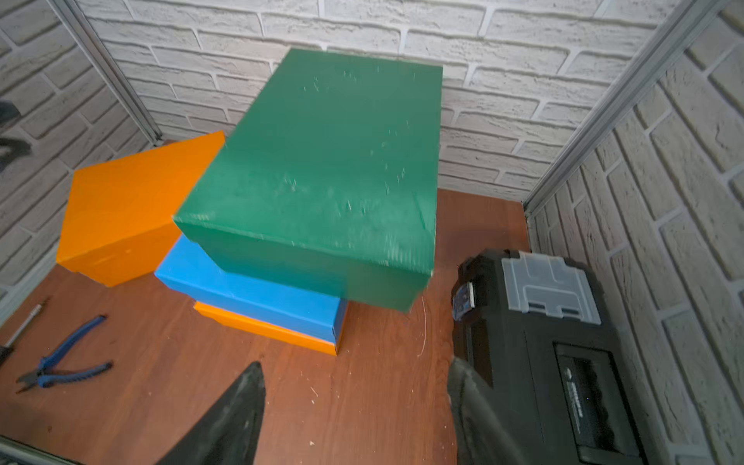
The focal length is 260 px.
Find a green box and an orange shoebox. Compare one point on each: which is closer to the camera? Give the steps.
Green box: at (308, 209), depth ≈ 25.7 cm
Orange shoebox: at (120, 229), depth ≈ 50.8 cm
Compare the depths: 25.7 < 50.8
Closer to the camera: green box
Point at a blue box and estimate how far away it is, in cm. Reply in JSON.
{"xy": [308, 312], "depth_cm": 32.9}
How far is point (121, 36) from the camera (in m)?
0.579
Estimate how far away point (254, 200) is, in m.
0.260
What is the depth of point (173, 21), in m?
0.538
